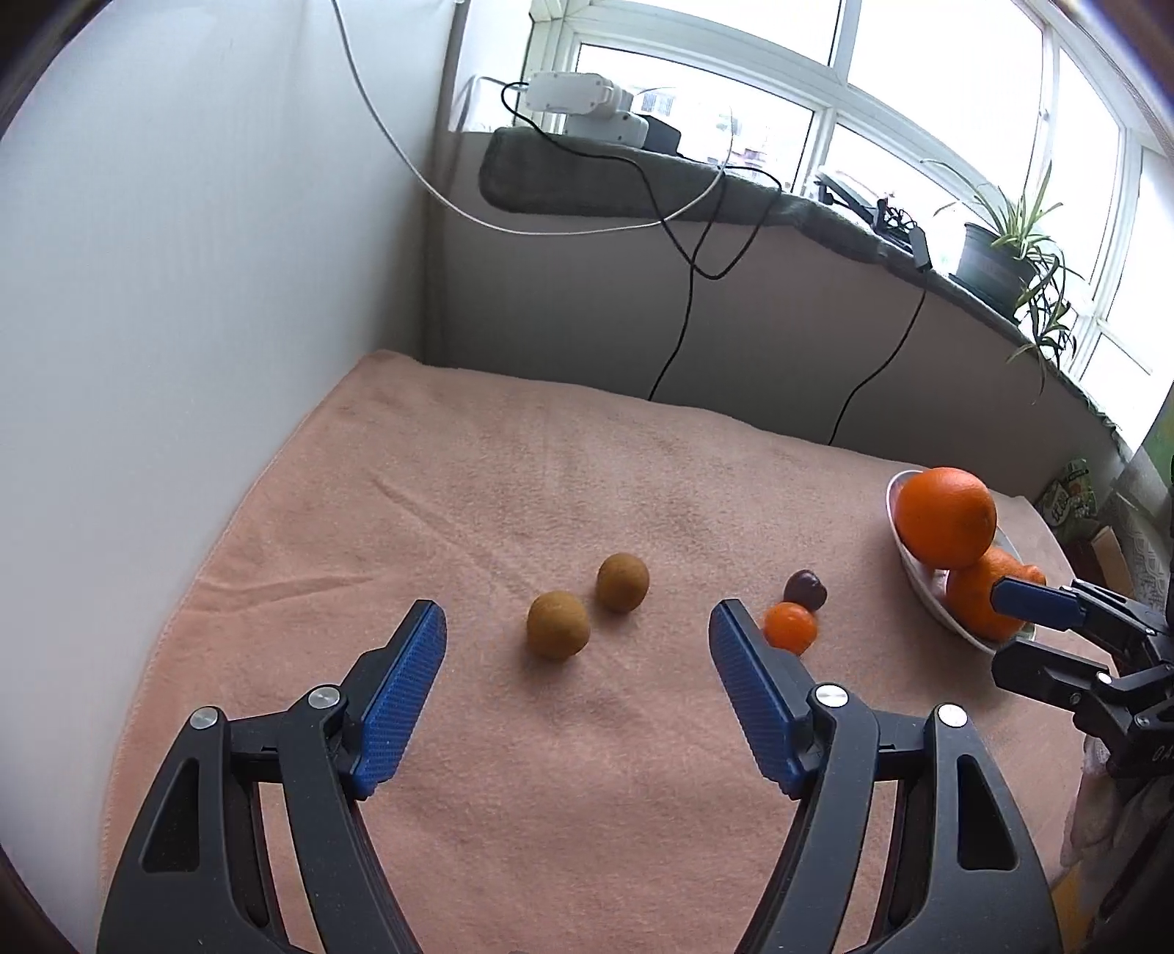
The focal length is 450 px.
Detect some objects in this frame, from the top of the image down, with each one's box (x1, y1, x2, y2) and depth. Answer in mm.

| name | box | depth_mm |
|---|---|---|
| large orange fruit | [893, 467, 997, 570] | 196 |
| white bowl | [886, 470, 1035, 656] | 244 |
| brown round fruit | [596, 553, 649, 613] | 201 |
| dark purple round fruit | [783, 569, 828, 613] | 216 |
| brown round fruit | [526, 591, 590, 661] | 170 |
| small orange fruit | [762, 602, 818, 655] | 194 |

